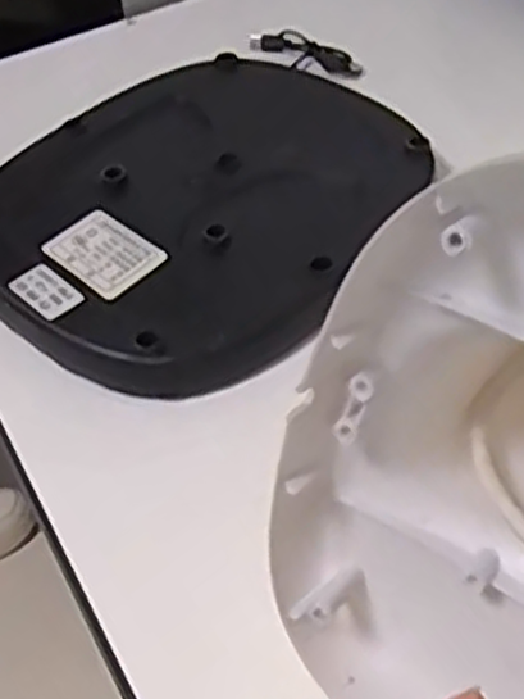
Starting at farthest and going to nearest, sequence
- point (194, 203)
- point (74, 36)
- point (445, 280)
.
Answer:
point (74, 36), point (194, 203), point (445, 280)

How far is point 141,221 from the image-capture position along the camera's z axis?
443mm

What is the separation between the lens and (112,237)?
0.426 m

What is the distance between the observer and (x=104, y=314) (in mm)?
398

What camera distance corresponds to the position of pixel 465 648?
0.287 meters

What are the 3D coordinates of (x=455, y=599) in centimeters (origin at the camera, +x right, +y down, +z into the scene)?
(5.7, 7.4, 28.6)

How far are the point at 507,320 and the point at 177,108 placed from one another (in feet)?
0.970

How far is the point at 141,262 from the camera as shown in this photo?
0.415 meters

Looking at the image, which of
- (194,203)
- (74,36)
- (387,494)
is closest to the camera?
(387,494)

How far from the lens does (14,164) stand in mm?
468

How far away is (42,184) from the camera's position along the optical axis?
45.9 centimetres

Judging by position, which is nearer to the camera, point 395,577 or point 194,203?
point 395,577

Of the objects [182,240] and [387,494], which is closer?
[387,494]

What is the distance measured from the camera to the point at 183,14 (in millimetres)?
610

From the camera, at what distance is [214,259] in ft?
1.380

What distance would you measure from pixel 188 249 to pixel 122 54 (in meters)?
0.240

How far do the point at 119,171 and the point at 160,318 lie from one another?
102mm

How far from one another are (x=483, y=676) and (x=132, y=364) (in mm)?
175

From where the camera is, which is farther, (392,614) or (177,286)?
(177,286)

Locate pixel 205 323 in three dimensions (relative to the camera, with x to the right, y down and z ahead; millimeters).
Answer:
(-23, -11, 386)

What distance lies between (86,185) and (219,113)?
87 mm

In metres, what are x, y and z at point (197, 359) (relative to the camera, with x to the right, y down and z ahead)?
(-0.026, 0.004, 0.383)

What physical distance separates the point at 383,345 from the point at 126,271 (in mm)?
181
